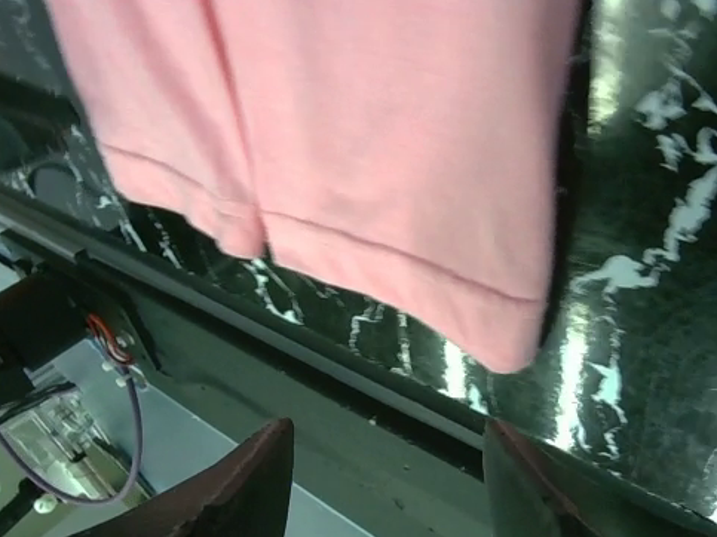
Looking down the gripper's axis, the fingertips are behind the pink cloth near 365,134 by 0.071 meters.
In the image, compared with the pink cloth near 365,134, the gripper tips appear lower.
